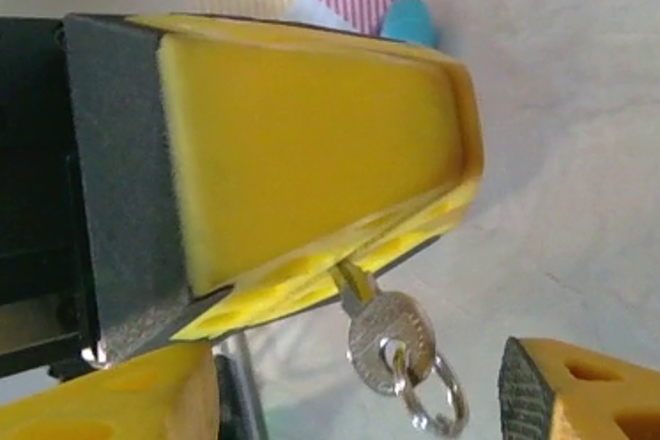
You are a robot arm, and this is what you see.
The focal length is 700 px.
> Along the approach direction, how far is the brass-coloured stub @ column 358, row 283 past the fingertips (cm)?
1.4cm
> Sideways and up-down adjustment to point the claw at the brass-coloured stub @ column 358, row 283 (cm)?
left by 0.0cm, up by 0.5cm
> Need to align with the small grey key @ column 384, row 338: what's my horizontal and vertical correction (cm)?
right by 0.3cm, up by 0.2cm
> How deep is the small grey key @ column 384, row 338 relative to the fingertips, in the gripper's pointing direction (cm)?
0.5cm
